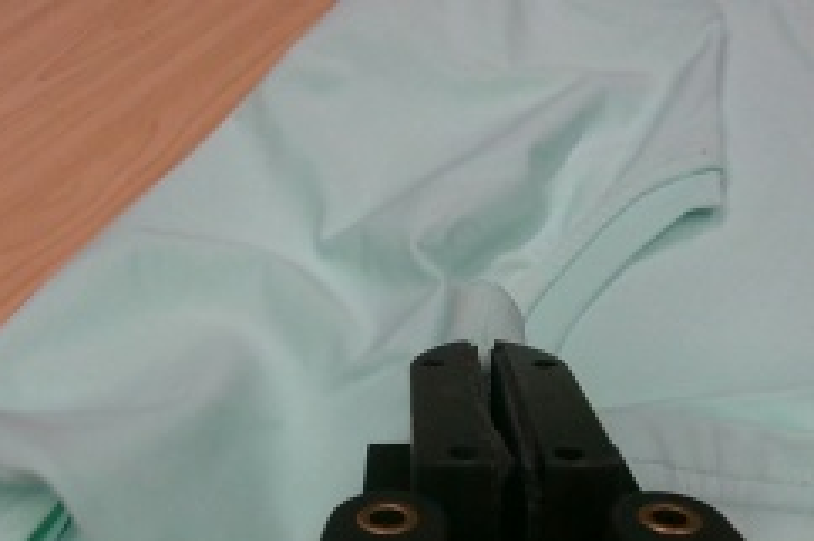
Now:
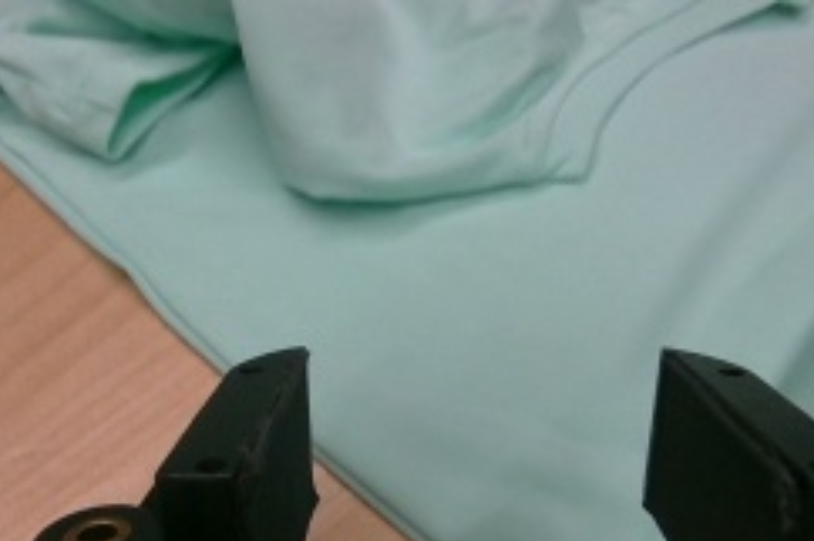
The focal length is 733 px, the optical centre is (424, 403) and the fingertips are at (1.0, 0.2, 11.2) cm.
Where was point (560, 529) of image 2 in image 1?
out of view
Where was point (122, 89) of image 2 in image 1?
out of view
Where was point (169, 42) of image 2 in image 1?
[16, 487]
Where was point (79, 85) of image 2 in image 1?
out of view
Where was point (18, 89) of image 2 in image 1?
out of view
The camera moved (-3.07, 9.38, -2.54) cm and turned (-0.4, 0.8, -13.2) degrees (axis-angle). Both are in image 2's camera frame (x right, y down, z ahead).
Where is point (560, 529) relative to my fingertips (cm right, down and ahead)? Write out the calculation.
Same point in image 1: out of view, so can't triangulate
Estimated depth ~ 14.6 cm
Right of the camera = (x - centre x) * depth / focal length = (560 - 424) * 14.6 / 733 = 2.7 cm
Down from the camera = (y - centre y) * depth / focal length = (529 - 403) * 14.6 / 733 = 2.5 cm
Offset = (right, down, depth) - fingertips = (2.7, 2.5, 14.6) - (1.0, 0.2, 11.2) = (1.7, 2.3, 3.4) cm
Between the fingers? no
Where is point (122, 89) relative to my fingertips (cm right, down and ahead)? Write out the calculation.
Same point in image 1: out of view, so can't triangulate
Estimated depth ~ 17.9 cm
Right of the camera = (x - centre x) * depth / focal length = (122 - 424) * 17.9 / 733 = -7.4 cm
Down from the camera = (y - centre y) * depth / focal length = (89 - 403) * 17.9 / 733 = -7.7 cm
Offset = (right, down, depth) - fingertips = (-7.4, -7.7, 17.9) - (1.0, 0.2, 11.2) = (-8.4, -7.9, 6.7) cm
Between the fingers? no
